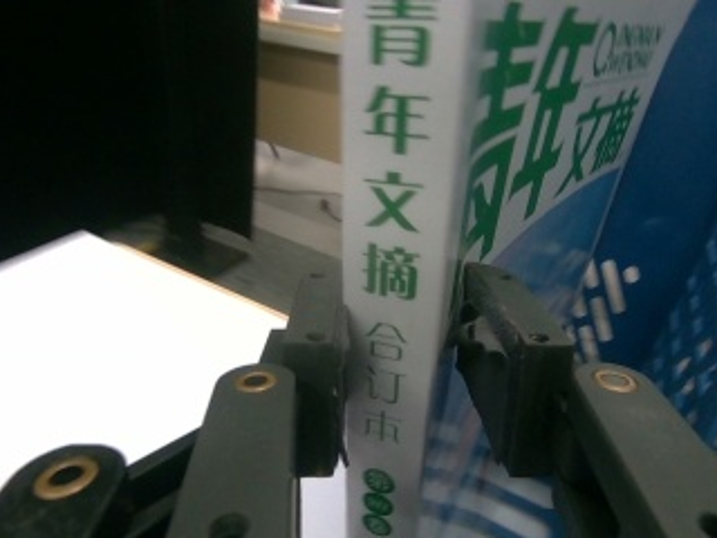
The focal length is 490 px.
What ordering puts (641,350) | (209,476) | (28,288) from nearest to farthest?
1. (209,476)
2. (641,350)
3. (28,288)

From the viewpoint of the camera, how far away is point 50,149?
1173 mm

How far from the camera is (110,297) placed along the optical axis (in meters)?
0.40

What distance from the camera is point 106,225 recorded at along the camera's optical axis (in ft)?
4.55

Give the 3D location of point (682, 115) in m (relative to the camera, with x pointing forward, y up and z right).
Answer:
(0.199, 0.063, 0.134)

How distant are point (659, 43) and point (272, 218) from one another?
71.23 inches

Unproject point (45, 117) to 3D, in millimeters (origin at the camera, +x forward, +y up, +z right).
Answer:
(1139, 356, -734)

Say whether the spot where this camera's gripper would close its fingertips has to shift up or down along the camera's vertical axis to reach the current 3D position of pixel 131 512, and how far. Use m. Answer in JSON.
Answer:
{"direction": "down", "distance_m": 0.022}

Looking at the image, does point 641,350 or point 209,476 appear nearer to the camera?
point 209,476

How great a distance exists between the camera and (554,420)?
74 mm

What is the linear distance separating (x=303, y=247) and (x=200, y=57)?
2.341 ft

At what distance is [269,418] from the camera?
0.06m

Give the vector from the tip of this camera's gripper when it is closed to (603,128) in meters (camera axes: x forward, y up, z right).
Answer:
(0.057, 0.056, 0.077)

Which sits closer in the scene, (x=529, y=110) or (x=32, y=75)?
(x=529, y=110)

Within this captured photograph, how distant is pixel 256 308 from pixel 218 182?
116.0 cm

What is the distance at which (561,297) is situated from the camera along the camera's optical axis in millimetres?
219

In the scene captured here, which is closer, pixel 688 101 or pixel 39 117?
pixel 688 101

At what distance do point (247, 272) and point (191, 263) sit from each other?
186 mm

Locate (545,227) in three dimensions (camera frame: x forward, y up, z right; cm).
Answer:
(15.9, 1.4, 6.1)

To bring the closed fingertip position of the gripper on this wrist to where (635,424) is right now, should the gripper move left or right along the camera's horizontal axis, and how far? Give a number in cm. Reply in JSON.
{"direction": "right", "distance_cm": 2.6}

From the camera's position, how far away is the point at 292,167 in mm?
2395

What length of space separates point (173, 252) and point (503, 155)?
1.61 m

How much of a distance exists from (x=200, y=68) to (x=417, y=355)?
4.625 feet

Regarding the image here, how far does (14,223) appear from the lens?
1.16 m

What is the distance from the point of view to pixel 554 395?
2.93 inches

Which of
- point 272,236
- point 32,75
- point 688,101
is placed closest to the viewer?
point 688,101

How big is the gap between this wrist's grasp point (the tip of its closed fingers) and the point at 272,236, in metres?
1.73
